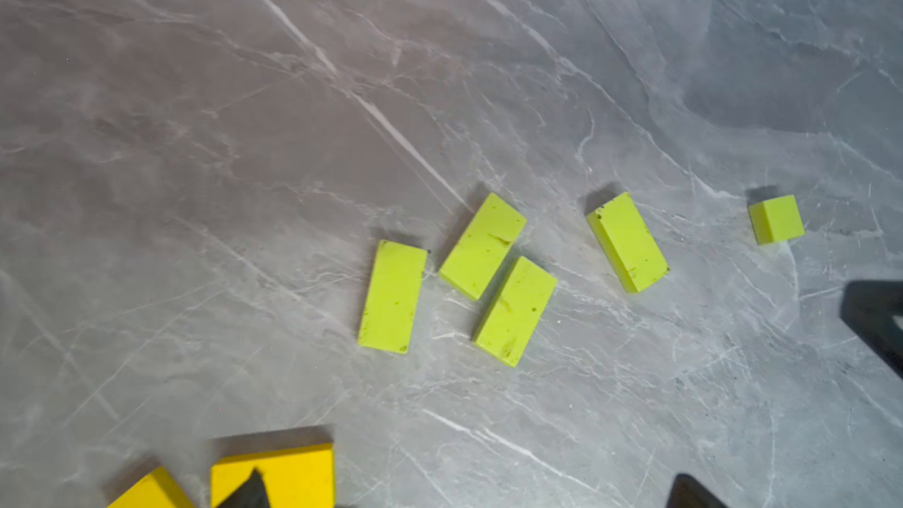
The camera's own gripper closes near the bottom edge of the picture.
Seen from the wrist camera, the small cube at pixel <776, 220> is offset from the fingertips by 23 centimeters right.
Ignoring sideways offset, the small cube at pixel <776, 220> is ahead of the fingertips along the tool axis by 22 centimeters.
